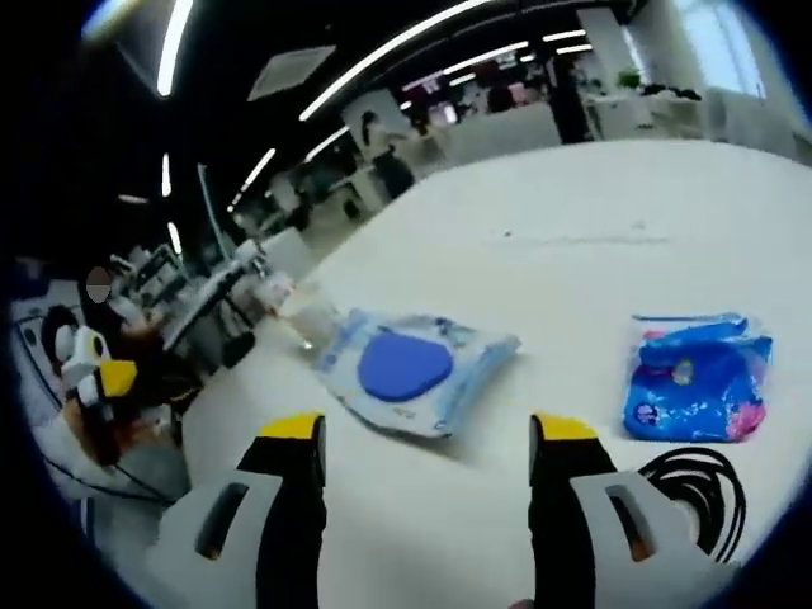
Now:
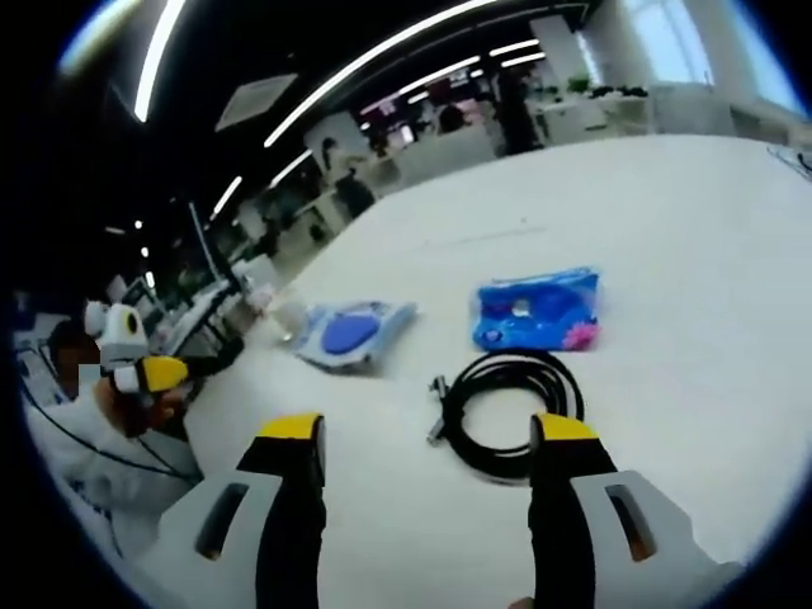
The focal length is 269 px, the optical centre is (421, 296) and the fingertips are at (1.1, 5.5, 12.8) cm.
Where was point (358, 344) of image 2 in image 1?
[421, 392]
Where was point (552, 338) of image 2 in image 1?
[715, 423]
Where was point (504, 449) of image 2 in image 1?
out of view
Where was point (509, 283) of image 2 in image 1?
[674, 333]
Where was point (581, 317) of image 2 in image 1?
[745, 394]
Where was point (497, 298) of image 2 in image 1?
[662, 357]
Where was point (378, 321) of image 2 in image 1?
[453, 356]
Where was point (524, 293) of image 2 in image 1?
[690, 352]
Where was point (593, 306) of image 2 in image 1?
[760, 380]
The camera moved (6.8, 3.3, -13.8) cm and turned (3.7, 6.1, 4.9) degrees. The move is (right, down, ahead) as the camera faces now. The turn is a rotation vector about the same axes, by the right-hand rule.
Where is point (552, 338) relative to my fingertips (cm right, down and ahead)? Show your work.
Match in image 1: (715, 423)
Lens distortion: too large to triangulate
Depth by eye ≈ 22.8 cm
Right of the camera ≈ 12.3 cm
Down from the camera ≈ 3.9 cm
From the fingertips = (right, down, depth) - fingertips = (12.3, 3.9, 22.8) - (1.1, 5.5, 12.8) = (11.2, -1.6, 10.0) cm
Between the fingers? no
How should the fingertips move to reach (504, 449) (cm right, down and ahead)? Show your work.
Match in image 1: out of view, so can't triangulate
Depth by eye ≈ 16.4 cm
Right of the camera ≈ 6.0 cm
Down from the camera ≈ 11.0 cm
From the fingertips = (right, down, depth) - fingertips = (6.0, 11.0, 16.4) - (1.1, 5.5, 12.8) = (4.9, 5.5, 3.6) cm
Between the fingers? no
